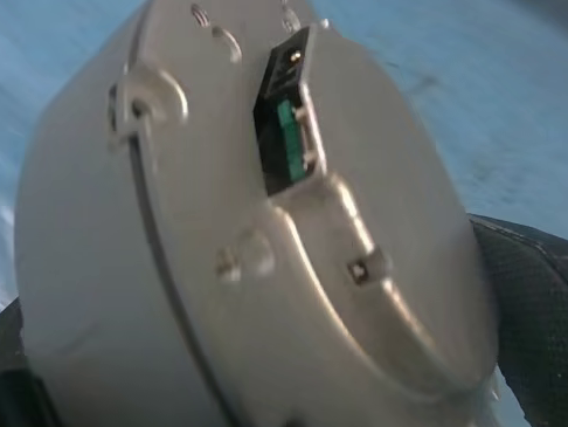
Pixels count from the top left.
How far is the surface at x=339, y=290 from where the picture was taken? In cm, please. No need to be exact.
Roughly 6 centimetres from the viewpoint.

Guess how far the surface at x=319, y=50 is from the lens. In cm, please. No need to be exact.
It's roughly 7 centimetres from the lens.

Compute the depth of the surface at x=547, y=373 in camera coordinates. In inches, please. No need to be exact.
Around 3 inches.

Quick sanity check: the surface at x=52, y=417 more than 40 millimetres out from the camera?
yes

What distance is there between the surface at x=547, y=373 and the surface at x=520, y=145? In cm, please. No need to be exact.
Straight line: 18 centimetres.

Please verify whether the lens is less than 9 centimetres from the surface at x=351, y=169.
yes

